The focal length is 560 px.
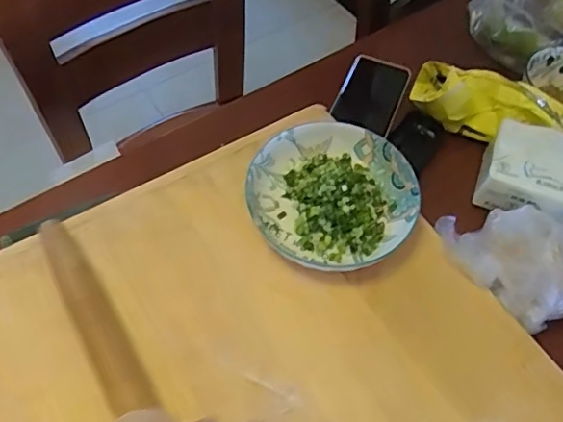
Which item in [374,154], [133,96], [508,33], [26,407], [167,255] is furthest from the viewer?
[133,96]

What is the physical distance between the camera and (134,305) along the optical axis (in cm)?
50.2

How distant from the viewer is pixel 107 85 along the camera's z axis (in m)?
0.939

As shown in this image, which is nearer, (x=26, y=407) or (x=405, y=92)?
(x=26, y=407)

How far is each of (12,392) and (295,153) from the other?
0.356 m

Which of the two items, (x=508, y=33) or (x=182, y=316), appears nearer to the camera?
(x=182, y=316)

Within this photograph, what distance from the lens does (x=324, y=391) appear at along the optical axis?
0.496 m

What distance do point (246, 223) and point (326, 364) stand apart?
154mm

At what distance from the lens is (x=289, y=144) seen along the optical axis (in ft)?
1.986

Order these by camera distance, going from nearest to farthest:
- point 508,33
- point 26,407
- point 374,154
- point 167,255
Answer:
point 26,407 → point 167,255 → point 374,154 → point 508,33

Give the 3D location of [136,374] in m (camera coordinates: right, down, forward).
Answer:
(-0.127, 0.143, 0.485)

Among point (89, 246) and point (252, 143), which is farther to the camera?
point (252, 143)

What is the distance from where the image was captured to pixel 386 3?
981 mm

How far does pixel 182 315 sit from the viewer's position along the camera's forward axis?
507 millimetres

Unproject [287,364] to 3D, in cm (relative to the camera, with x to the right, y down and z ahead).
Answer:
(0.5, 14.0, 50.4)

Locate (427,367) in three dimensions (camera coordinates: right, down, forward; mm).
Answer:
(134, 144, 509)

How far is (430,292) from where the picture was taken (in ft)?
1.782

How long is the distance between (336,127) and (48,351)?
0.366 meters

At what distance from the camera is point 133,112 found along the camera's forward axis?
1.669 metres

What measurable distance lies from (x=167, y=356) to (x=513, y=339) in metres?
0.319

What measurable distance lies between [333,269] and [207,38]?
633 mm

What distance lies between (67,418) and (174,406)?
0.089m

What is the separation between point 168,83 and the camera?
66.09 inches
